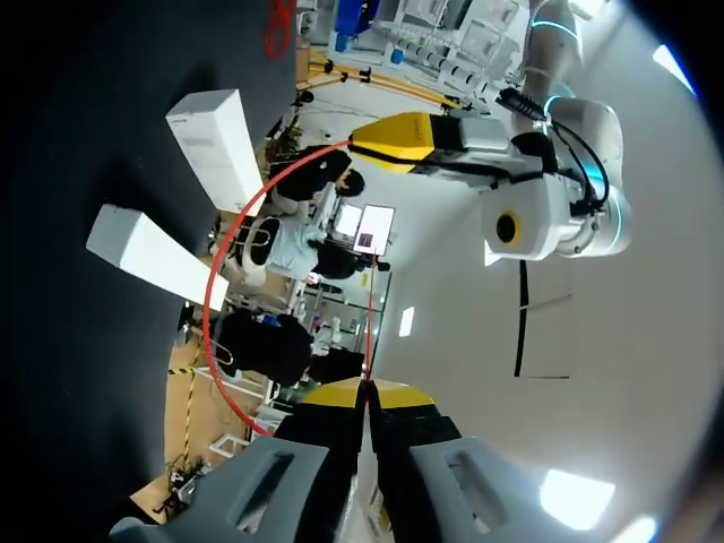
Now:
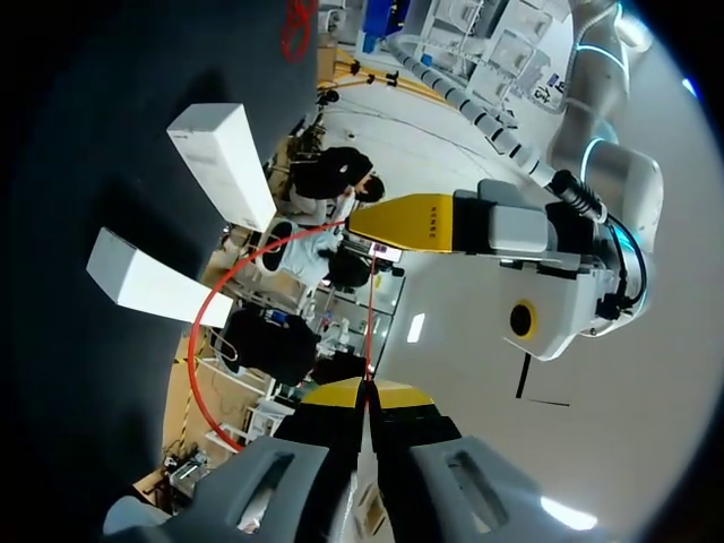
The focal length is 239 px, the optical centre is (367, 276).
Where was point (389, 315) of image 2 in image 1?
[379, 311]
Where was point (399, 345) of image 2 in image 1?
[392, 340]
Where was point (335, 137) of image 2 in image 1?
[311, 138]
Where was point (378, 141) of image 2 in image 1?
hidden
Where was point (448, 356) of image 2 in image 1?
[442, 345]
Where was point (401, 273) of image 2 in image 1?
[386, 267]
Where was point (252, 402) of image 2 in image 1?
[252, 410]
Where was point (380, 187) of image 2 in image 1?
[360, 181]
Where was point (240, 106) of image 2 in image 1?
[236, 91]
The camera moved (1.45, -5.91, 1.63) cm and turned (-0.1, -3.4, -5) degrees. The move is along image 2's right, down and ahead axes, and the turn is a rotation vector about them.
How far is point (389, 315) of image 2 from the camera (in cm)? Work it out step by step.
Match in image 1: (379, 311)
Lens distortion: small
With the camera's turn undone = (379, 311) rotated by (0.1, 3.4, 5) degrees = (390, 312)
Shift in y = 312 − 315 = -3 px, too small to triangulate
Estimated depth ≈ 613.0 cm
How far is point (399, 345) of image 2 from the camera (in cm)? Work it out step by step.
Match in image 1: (392, 340)
Lens distortion: small
With the camera's turn undone = (392, 340) rotated by (0.1, 3.4, 5) degrees = (401, 343)
Shift in x = 401 − 399 = 2 px, too small to triangulate
Estimated depth ≈ 540.7 cm
